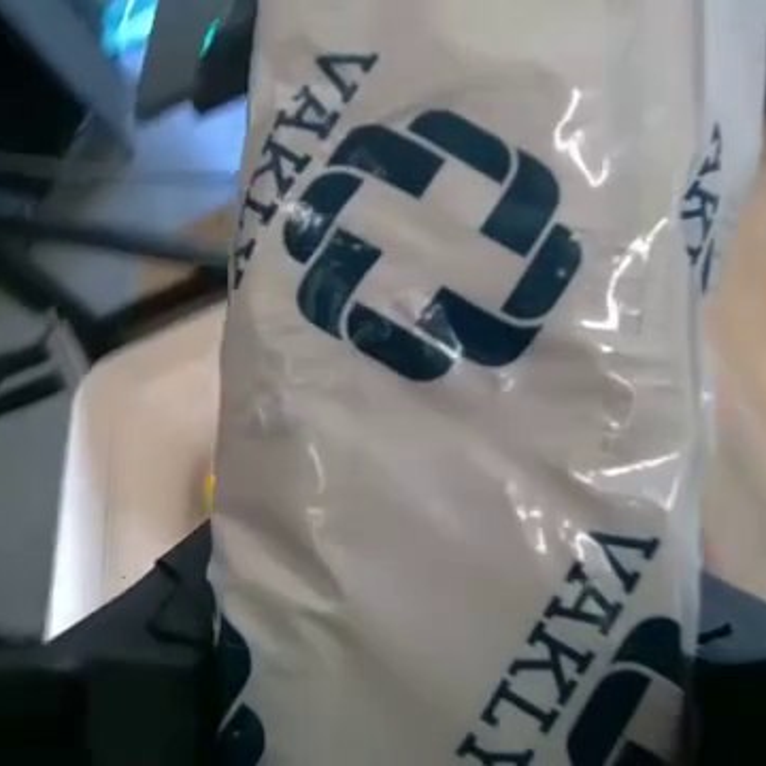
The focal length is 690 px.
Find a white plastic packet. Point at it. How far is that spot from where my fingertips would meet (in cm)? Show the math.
Where the fingertips would meet: pixel (409, 503), depth ≈ 10.9 cm
White plastic packet: pixel (503, 150), depth ≈ 6.8 cm
Forward = object depth - fingertip depth = 6.8 - 10.9 = -4.1 cm
Right of the fingertips ≈ 0.5 cm
Down from the fingertips ≈ -4.2 cm
Distance = √(forward² + right² + down²) = √((-4.1)² + 0.5² + (-4.2)²) = 5.9 cm
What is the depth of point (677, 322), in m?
0.066
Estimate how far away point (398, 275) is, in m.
0.068
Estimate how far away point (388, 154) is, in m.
0.070
